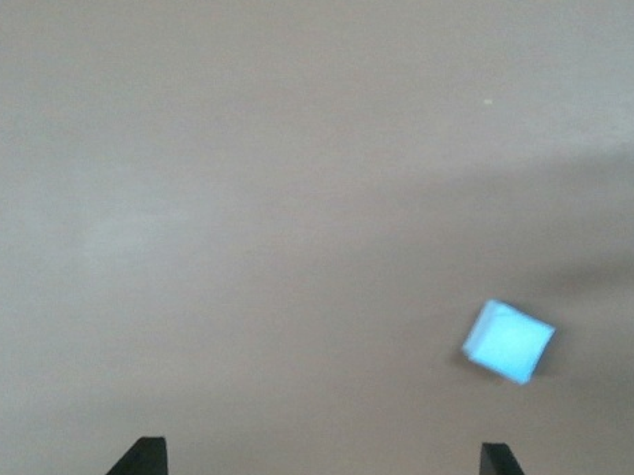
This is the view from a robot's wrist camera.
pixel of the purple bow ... can't see any purple bow
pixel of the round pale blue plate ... not in frame
